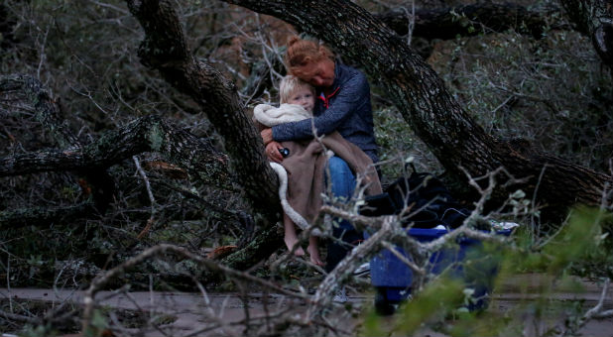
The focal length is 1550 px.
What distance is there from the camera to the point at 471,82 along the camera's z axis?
13.8 m

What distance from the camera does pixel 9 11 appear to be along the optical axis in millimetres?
17469

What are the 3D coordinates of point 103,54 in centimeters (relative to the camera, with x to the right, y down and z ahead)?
(-240, -135, 1831)

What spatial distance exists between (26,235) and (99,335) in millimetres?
6892

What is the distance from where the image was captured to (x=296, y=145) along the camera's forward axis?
31.1 ft

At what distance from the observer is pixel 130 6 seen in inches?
269

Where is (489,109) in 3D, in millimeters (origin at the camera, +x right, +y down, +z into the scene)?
(1604, -517, 13570)

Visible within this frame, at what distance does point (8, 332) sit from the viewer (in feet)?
23.9

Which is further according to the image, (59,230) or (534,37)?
(534,37)

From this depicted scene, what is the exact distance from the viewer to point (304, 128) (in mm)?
9312

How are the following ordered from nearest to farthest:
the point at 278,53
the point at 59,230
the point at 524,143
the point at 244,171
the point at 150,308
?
the point at 150,308 < the point at 244,171 < the point at 524,143 < the point at 59,230 < the point at 278,53

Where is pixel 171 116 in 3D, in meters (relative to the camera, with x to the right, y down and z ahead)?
(-1.36, -0.52, 15.59)

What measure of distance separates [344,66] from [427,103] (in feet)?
2.85

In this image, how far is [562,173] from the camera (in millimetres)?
9266

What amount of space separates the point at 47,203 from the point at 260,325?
25.7ft

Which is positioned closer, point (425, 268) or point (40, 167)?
point (425, 268)

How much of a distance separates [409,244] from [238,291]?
4.47 metres

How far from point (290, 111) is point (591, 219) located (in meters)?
4.40

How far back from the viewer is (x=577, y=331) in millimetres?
6277

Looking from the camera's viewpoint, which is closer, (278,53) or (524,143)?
(524,143)

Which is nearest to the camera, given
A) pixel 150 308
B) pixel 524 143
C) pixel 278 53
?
pixel 150 308

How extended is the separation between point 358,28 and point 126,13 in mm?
9537

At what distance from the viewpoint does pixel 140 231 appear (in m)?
11.6
